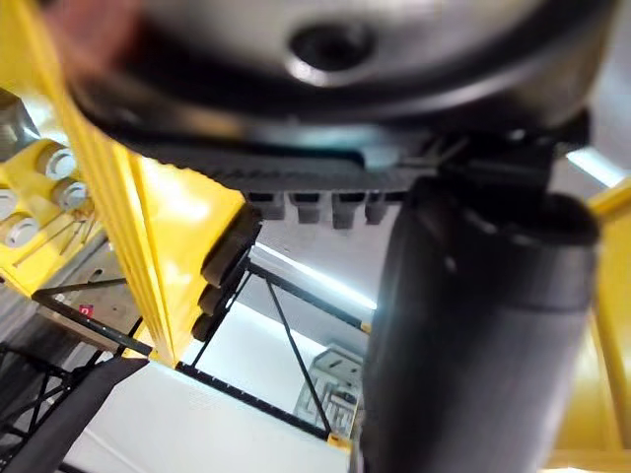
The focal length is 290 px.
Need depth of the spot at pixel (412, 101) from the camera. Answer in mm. 47 mm
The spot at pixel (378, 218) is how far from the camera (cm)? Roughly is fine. 12 cm
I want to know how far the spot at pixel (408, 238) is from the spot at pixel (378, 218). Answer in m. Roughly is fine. 0.06 m
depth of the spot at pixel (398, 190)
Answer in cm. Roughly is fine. 7 cm
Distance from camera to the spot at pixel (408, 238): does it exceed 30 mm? Yes
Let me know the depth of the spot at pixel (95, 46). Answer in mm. 43 mm
